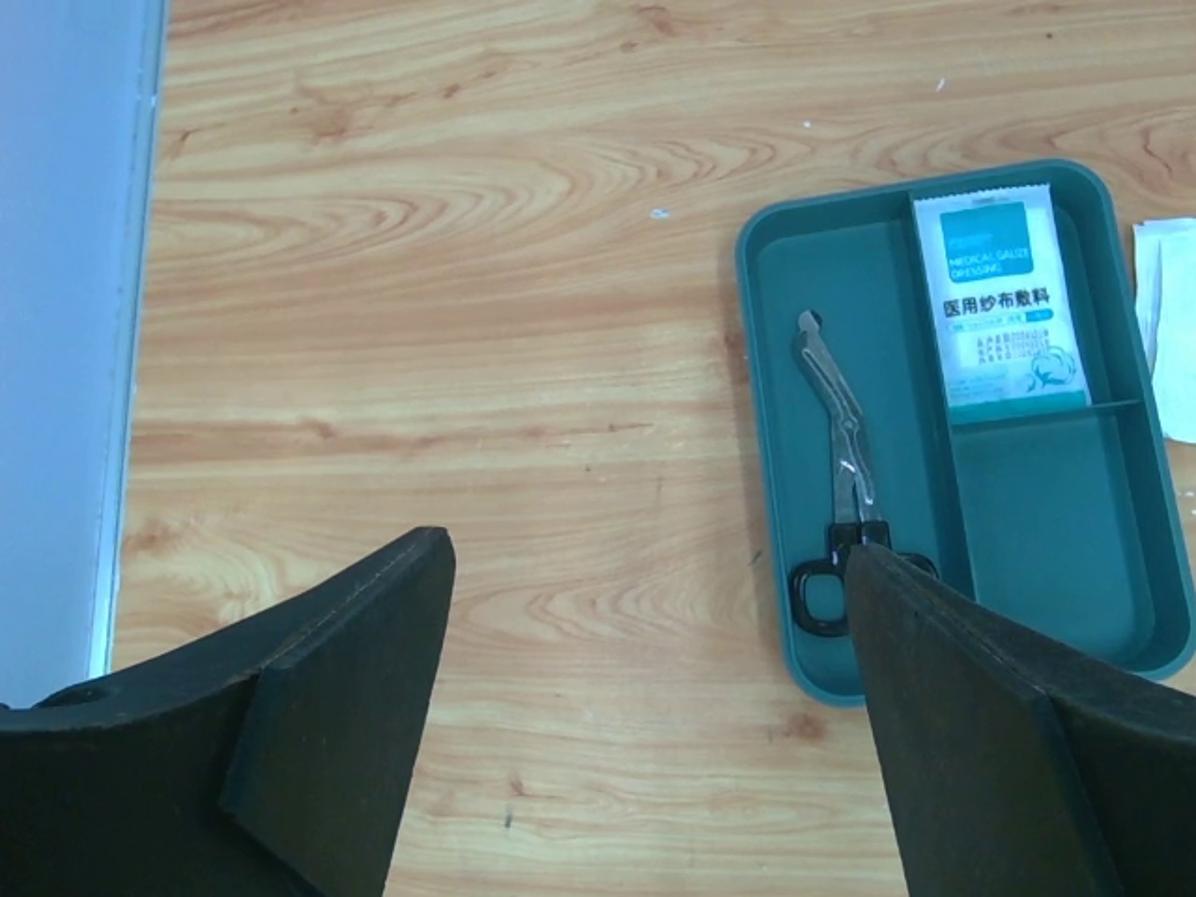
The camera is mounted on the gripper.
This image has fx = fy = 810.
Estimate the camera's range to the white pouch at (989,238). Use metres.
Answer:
approx. 0.347 metres
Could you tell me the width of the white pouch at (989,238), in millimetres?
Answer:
approx. 57 millimetres
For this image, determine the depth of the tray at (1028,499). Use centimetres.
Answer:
approx. 34.3 centimetres
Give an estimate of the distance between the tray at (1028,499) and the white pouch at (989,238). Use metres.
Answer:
approx. 0.114 metres
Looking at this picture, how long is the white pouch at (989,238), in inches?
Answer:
approx. 3.8 inches
